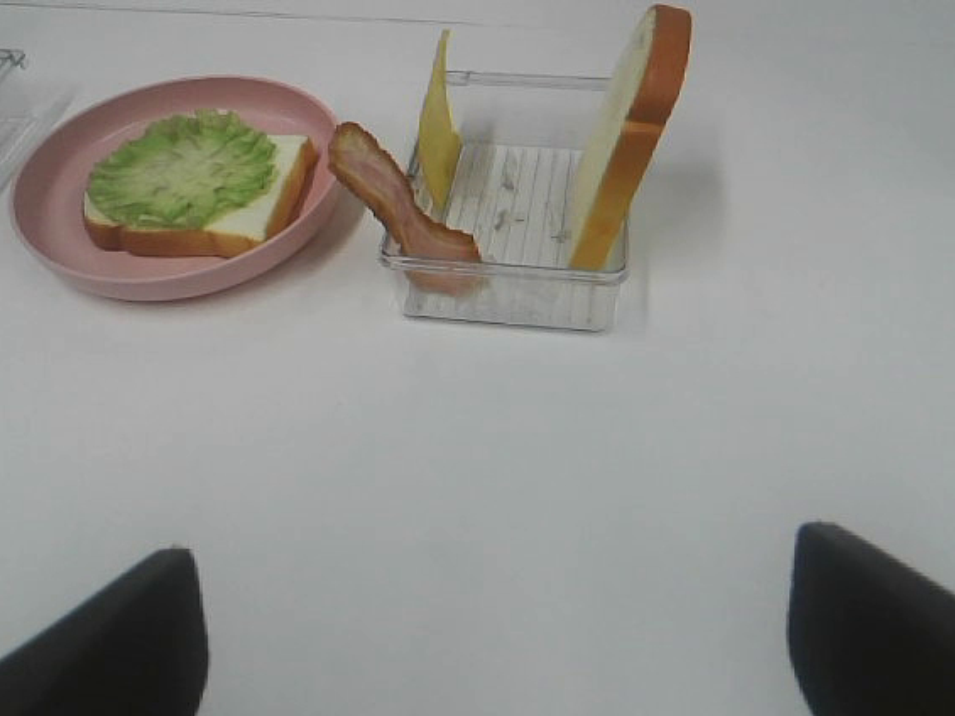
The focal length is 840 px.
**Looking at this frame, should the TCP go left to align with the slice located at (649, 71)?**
No.

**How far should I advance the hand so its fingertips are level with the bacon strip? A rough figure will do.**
Around 35 centimetres forward.

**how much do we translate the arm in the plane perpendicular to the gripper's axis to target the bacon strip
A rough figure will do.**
Shift 6 centimetres left and 2 centimetres up.

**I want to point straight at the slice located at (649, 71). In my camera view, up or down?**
That's a move up.

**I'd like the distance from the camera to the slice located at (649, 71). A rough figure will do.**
40 centimetres from the camera.

